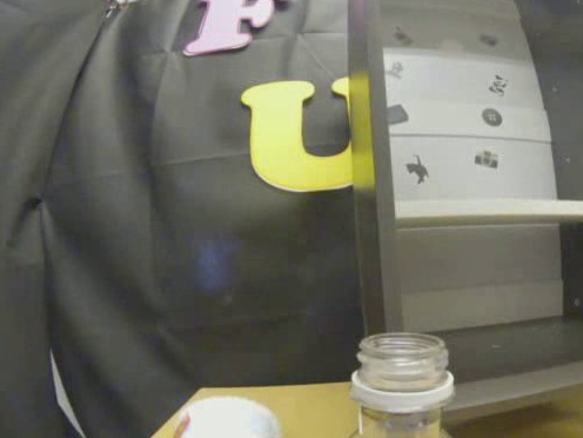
Q1. How far apart are the point at <294, 271> and the open cabinet at <513, 181> in real space, point to point? A rough figure will do. If it isn't there, say 'not visible'.
A1. 47 cm

Q2. Compare the depth of the point at <235, 148> and the point at <466, 174>. Which is farther?
A2. the point at <235, 148>

